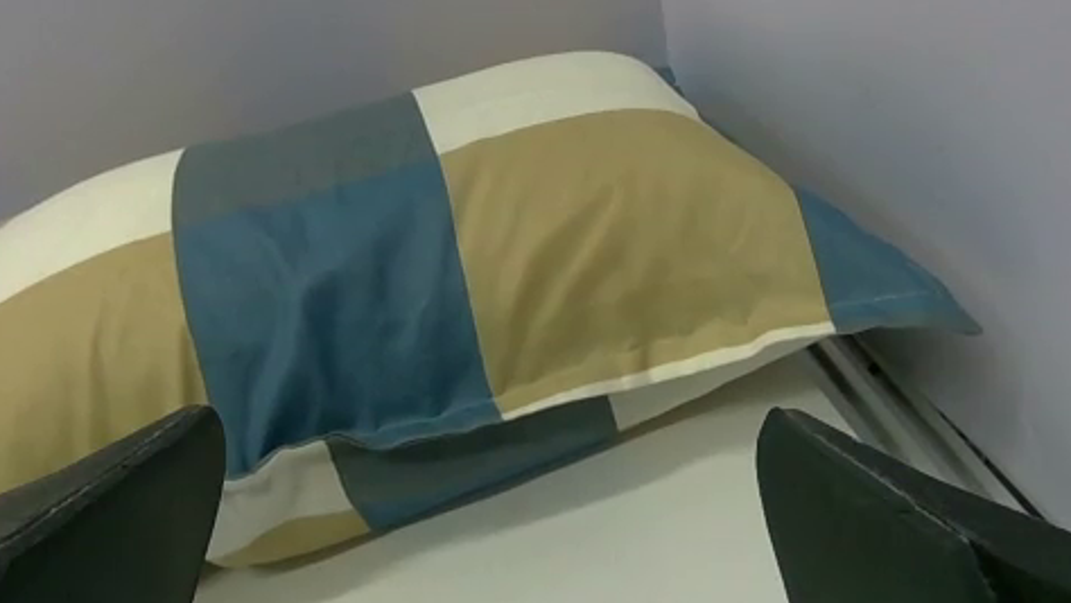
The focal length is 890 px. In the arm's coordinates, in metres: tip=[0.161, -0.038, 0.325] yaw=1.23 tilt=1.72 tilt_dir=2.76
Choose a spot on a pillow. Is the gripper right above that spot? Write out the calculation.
Pillow: at (428, 292)
Going straight down, the gripper lands: below the picture
Error right in the picture ≈ -0.081 m
Error up in the picture ≈ 0.267 m
Picture right, in the arm's axes = (cos(yaw), sin(yaw)) = (cos(1.23), sin(1.23)) = (0.334, 0.942)
Picture up, in the arm's axes = (-sin(yaw), cos(yaw)) = (-0.942, 0.334)
Move = error right × picture right + error up × picture up = -0.081 × (0.334, 0.942) + 0.267 × (-0.942, 0.334) = (-0.279, 0.013) m
Goal = tip + move = (0.161, -0.038) + (-0.279, 0.013) = (-0.118, -0.025) m
Length of the move = √((-0.279)² + 0.013²) = 0.279 m
Lined up (within 0.02 m)? 0.279 ≥ 0.02, so no
